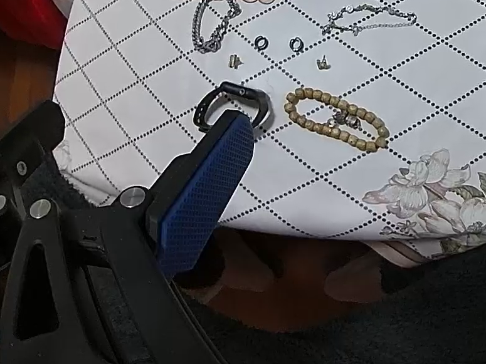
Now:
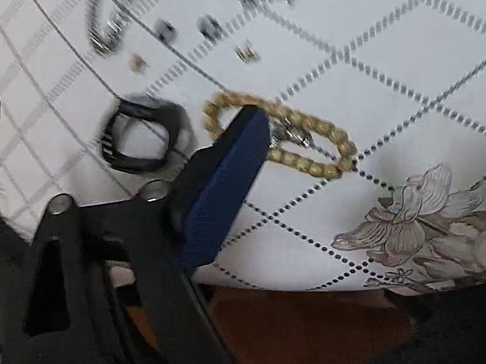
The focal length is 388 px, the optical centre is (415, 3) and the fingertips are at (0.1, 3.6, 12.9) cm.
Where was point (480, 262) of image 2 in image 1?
[463, 223]
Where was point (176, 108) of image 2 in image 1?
[264, 95]
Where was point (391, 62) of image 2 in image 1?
[418, 80]
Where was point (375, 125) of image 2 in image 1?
[403, 119]
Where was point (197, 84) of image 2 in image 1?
[282, 80]
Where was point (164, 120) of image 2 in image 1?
[256, 102]
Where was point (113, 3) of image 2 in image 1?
[215, 15]
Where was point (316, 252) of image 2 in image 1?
[351, 203]
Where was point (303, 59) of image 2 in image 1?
[360, 72]
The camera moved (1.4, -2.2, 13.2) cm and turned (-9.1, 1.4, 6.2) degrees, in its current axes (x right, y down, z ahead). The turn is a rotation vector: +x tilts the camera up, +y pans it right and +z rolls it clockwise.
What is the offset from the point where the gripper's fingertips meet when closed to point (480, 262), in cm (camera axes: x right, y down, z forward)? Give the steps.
In image 1: (463, 223)
Lens distortion: too large to triangulate
Depth by eye ≈ 20.2 cm
Right of the camera ≈ 4.1 cm
Down from the camera ≈ 16.3 cm
Offset = (right, down, depth) − fingertips = (4.1, 16.3, 20.2) − (0.1, 3.6, 12.9) = (4.0, 12.7, 7.3) cm
If I closed now, would that point be between the fingertips? no
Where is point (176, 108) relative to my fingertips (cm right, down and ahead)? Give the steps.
In image 1: (264, 95)
Lens distortion: too large to triangulate
Depth by eye ≈ 21.0 cm
Right of the camera ≈ -15.5 cm
Down from the camera ≈ 6.8 cm
Offset = (right, down, depth) − fingertips = (-15.5, 6.8, 21.0) − (0.1, 3.6, 12.9) = (-15.6, 3.2, 8.1) cm
If I closed now, would that point be between the fingertips? no
